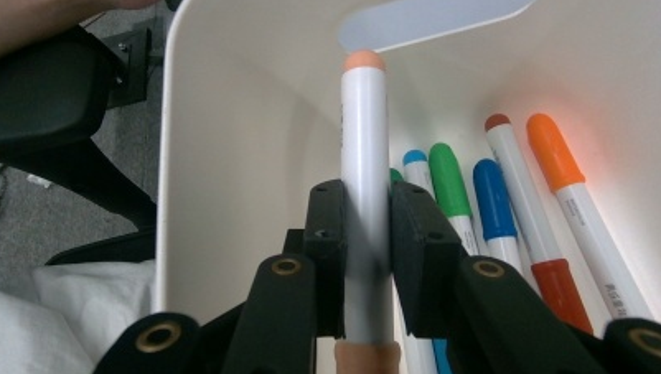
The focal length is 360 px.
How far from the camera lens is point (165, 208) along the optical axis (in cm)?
8.4

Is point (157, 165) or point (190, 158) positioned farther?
point (157, 165)

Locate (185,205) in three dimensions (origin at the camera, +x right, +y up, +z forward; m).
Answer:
(-0.037, -0.005, 0.091)

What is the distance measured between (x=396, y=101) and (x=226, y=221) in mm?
123

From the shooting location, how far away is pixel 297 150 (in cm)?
18.2

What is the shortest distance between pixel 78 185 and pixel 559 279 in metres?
0.45

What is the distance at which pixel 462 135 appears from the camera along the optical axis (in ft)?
0.72

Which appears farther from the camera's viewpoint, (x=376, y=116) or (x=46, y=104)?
(x=46, y=104)

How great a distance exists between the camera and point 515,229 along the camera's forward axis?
19.0 cm

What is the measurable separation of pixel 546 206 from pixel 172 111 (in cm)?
19.8

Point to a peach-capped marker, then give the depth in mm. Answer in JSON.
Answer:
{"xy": [365, 173], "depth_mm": 96}

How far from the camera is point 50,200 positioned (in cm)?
110.6

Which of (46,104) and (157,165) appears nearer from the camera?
(46,104)

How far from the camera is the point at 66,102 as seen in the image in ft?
0.86

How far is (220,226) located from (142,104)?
123.2cm

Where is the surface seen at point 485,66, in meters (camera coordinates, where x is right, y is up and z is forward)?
(0.078, 0.061, 0.180)

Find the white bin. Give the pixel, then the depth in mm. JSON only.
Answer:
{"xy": [229, 109], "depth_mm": 126}

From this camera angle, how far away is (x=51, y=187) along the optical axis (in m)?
1.12

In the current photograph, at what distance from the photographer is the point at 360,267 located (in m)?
0.09

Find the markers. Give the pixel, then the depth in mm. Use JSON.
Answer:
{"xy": [510, 208], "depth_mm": 195}
